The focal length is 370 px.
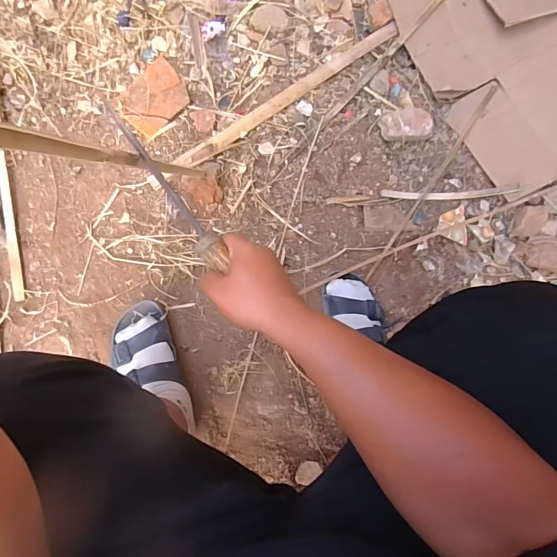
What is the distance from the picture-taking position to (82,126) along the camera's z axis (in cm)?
74.5

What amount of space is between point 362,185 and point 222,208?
304 millimetres

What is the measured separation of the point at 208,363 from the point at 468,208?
2.041 feet

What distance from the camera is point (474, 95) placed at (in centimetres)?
82.5

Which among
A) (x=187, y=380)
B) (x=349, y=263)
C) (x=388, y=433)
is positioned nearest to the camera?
(x=388, y=433)

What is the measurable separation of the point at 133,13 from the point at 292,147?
45.2 centimetres

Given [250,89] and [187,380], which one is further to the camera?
[250,89]

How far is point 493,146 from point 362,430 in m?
0.739

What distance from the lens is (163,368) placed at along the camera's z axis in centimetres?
63.0

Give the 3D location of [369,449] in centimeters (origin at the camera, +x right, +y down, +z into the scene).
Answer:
(7.1, 13.5, 31.2)

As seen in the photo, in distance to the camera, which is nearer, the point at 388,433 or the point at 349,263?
the point at 388,433

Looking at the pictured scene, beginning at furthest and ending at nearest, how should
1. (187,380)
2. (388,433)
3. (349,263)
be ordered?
(349,263)
(187,380)
(388,433)

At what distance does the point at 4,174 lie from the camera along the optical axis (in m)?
0.710

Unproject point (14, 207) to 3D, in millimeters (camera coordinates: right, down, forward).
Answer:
(-527, -141, 704)

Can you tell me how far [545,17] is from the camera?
2.628 feet

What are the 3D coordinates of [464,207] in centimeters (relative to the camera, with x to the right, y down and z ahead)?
(38.9, -15.1, 81.0)

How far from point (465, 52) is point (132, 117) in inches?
29.51

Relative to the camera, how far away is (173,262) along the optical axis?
0.710 metres

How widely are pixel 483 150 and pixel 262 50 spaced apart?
0.522 m

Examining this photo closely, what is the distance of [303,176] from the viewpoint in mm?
781

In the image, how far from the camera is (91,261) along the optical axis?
0.712 meters

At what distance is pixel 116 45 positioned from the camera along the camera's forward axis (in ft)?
2.517
